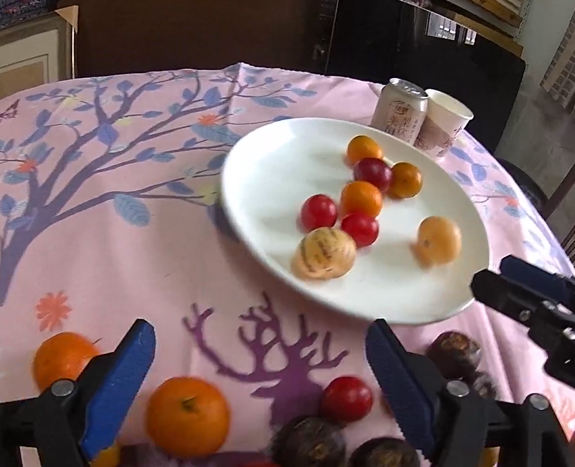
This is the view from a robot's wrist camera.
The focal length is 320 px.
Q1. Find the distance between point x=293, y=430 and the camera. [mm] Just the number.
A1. 144

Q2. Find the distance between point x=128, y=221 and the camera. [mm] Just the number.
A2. 237

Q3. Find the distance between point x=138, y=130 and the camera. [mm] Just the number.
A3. 334

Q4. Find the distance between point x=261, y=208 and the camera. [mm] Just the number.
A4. 263

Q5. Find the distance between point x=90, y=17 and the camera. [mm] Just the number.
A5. 702

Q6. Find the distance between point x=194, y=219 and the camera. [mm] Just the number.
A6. 255

